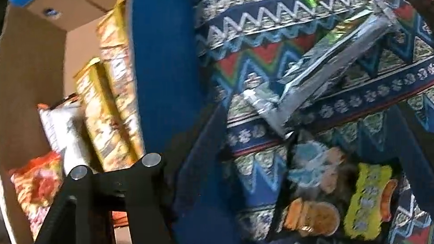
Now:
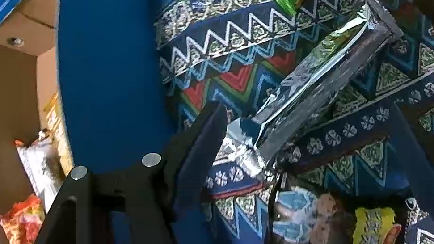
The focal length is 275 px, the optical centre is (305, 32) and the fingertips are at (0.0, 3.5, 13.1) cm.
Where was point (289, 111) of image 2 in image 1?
[307, 79]
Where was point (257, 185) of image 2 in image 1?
[276, 140]
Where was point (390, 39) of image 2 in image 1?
[391, 30]
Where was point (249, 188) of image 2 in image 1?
[269, 143]
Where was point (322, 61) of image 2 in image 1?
[335, 42]
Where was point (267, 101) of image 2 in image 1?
[290, 70]
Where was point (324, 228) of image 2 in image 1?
[333, 174]
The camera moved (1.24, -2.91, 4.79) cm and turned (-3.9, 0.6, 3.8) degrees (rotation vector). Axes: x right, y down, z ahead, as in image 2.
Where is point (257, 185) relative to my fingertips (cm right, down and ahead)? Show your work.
In image 1: (276, 140)
Lens distortion: too large to triangulate
Estimated depth ≈ 16.4 cm
Right of the camera ≈ -3.3 cm
Down from the camera ≈ 10.4 cm
Offset = (right, down, depth) - fingertips = (-3.3, 10.4, 16.4) - (0.0, 3.5, 13.1) = (-3.3, 6.9, 3.3) cm
Between the fingers? no
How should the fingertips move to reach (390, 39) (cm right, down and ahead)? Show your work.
In image 1: (391, 30)
Lens distortion: small
Corrected for the turn = (391, 30) rotated by (3.9, -0.6, -3.8) degrees = (387, 6)
Disparity in y = 6 - 39 = -33 px
Pixels from centre = 6 - 32 = -26 px
Depth = (focal length * move down - pixels from centre * move ahead) / disparity = (275 * (-2.91) - (-26) * 4.79) / (-33) = (-800.25 - (-124.54)) / (-33) = -675.71 / (-33) = 20.5 cm
Right of the camera ≈ 6.6 cm
Down from the camera ≈ 0.6 cm
Offset = (right, down, depth) - fingertips = (6.6, 0.6, 20.5) - (0.0, 3.5, 13.1) = (6.6, -2.9, 7.4) cm
Between the fingers? no
